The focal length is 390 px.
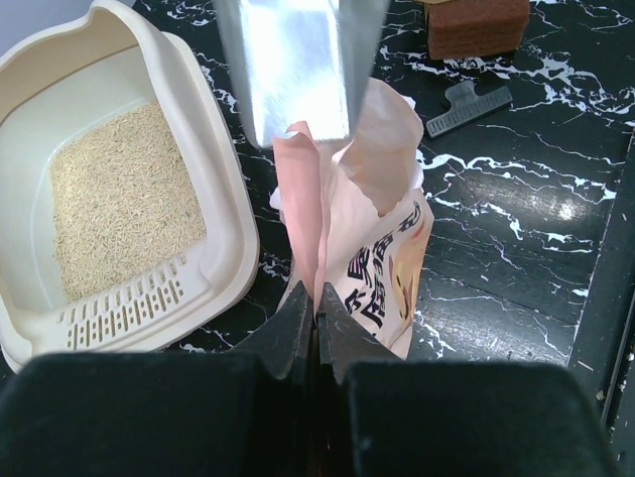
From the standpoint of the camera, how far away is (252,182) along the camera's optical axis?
1.554 ft

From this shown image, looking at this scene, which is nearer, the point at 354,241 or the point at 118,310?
the point at 354,241

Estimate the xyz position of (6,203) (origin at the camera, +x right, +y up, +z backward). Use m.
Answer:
(-0.361, 0.041, -0.453)

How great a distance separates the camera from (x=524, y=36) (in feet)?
1.500

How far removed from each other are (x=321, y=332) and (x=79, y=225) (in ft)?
1.635

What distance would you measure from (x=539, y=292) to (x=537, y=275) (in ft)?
0.055

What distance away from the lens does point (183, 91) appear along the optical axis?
38.4cm

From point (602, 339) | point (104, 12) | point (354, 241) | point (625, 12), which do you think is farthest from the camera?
point (625, 12)

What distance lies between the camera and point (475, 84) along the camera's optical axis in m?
0.451

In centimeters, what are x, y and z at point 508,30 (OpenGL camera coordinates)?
(20.7, 22.5, -42.2)

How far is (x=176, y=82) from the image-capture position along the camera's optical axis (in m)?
0.380

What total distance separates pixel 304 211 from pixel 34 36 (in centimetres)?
44.5

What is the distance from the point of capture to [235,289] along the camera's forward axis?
1.140ft

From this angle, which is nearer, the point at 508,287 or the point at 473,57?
the point at 508,287

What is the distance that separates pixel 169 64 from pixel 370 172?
11.53 inches

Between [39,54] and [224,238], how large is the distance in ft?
0.990

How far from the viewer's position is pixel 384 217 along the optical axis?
193 mm

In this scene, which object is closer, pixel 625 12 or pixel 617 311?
pixel 617 311

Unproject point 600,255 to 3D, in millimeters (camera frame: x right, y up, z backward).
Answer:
(273, -17, -373)

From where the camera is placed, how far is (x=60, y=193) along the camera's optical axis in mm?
517

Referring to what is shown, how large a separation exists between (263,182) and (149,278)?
0.174 meters

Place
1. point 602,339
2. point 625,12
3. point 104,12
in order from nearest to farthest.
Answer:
point 602,339 < point 104,12 < point 625,12

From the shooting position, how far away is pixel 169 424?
3.0 centimetres
